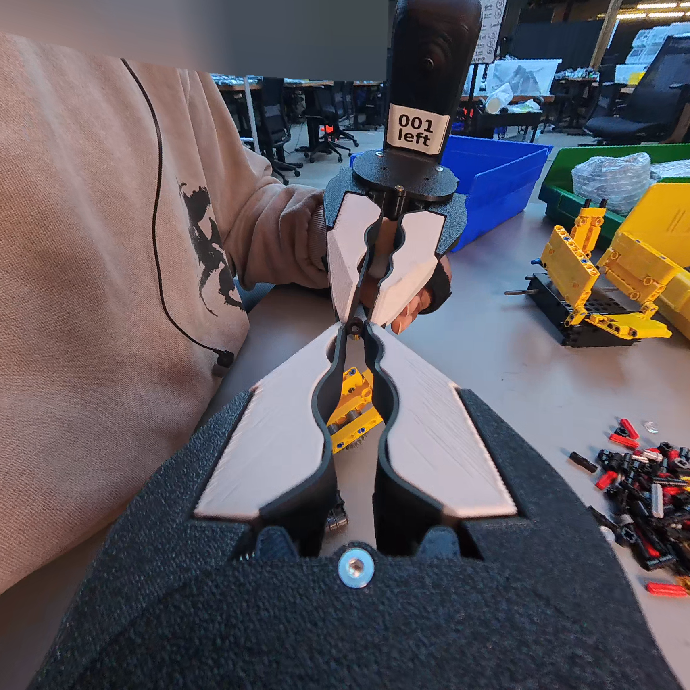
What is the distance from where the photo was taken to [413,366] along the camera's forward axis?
4.10 inches

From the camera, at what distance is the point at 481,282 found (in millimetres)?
401

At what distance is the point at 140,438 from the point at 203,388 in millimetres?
63

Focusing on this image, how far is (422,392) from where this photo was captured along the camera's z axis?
0.093 m

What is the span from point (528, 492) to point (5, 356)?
20.0 cm

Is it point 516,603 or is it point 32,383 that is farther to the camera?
point 32,383

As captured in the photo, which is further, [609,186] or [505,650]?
[609,186]

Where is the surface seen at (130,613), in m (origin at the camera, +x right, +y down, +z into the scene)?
(-0.033, 0.041, 0.049)

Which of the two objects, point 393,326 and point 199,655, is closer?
point 199,655

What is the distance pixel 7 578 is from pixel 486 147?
78.2cm

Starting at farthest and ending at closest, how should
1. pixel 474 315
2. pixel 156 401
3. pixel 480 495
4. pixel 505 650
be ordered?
pixel 474 315 → pixel 156 401 → pixel 480 495 → pixel 505 650

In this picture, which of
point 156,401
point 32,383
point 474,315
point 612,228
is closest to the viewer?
point 32,383

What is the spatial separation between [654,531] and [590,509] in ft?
0.098

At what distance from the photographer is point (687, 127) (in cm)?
288.6

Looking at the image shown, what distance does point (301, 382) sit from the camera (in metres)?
0.098

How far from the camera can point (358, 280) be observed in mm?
166

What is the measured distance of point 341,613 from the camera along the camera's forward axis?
45 mm

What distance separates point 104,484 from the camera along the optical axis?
0.173 metres

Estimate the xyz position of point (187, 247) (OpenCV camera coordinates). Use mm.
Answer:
(-117, -73, 253)

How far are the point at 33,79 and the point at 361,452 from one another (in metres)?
0.257

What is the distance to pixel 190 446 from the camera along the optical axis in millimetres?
78

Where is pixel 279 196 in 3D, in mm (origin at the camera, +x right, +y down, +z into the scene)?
(-69, -158, 357)

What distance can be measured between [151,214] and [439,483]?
24.7 cm
